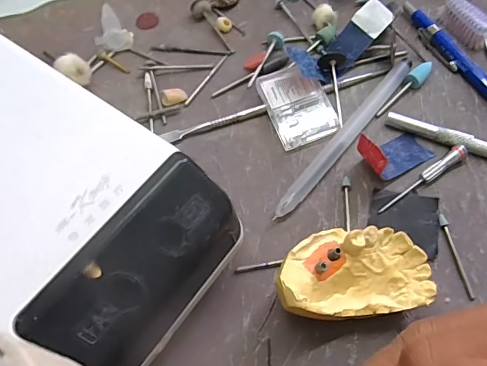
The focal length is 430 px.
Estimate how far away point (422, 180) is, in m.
0.220
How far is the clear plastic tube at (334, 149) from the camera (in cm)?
23.7
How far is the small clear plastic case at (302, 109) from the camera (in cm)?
24.1
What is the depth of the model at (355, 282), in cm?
18.7
